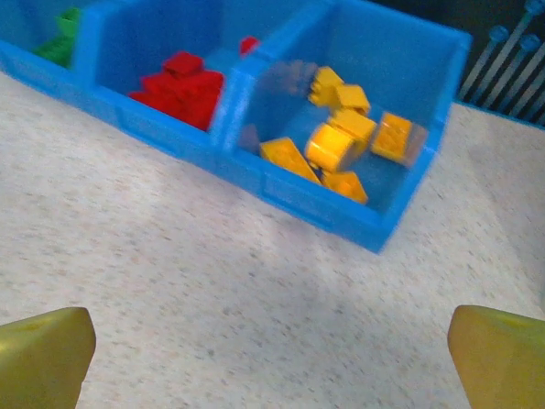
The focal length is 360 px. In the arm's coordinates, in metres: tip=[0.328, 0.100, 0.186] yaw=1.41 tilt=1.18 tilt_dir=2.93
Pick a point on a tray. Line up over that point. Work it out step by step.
Tray: pixel (323, 209)
Where the gripper would land: below the picture
Offset right in the picture: about 0.059 m
Offset up in the picture: about 0.143 m
Picture right, in the arm's axes = (cos(yaw), sin(yaw)) = (cos(1.41), sin(1.41)) = (0.160, 0.987)
Picture up, in the arm's axes = (-sin(yaw), cos(yaw)) = (-0.987, 0.160)
Move = offset right * picture right + offset up * picture up = 0.059 * (0.160, 0.987) + 0.143 * (-0.987, 0.160) = (-0.132, 0.081) m
Goal = tip + move = (0.328, 0.100) + (-0.132, 0.081) = (0.196, 0.181) m
Distance to move = sqrt((-0.132)^2 + 0.081^2) = 0.155 m
Lined up to begin with (within 0.02 m)? 0.155 >= 0.02, so no
